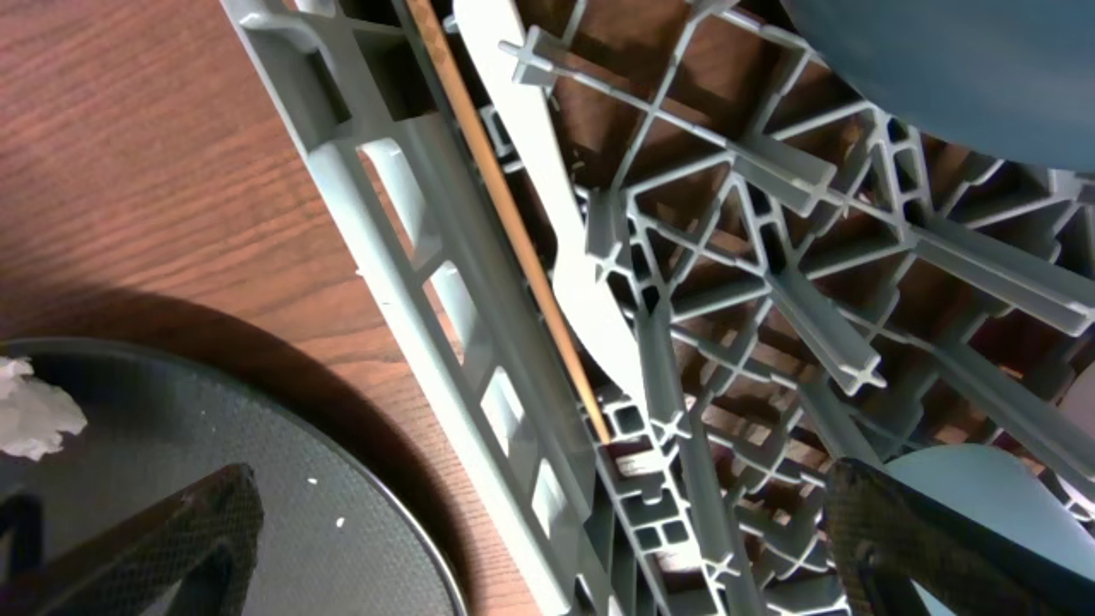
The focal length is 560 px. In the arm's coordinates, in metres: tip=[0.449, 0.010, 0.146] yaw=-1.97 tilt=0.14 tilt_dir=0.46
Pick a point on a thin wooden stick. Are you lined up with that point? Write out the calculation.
Thin wooden stick: pixel (432, 31)
Spot straight below the gripper: (578, 288)
Error right in the picture ≈ -0.053 m
Error up in the picture ≈ 0.090 m
Picture right, in the arm's axes = (cos(yaw), sin(yaw)) = (cos(-1.97), sin(-1.97)) = (-0.389, -0.921)
Picture up, in the arm's axes = (-sin(yaw), cos(yaw)) = (0.921, -0.389)
Move = error right × picture right + error up × picture up = -0.053 × (-0.389, -0.921) + 0.090 × (0.921, -0.389) = (0.104, 0.014) m
Target = tip + move = (0.449, 0.010) + (0.104, 0.014) = (0.553, 0.024) m
Length of the move = √(0.104² + 0.014²) = 0.105 m
Lined up (within 0.02 m)? 0.105 ≥ 0.02, so no
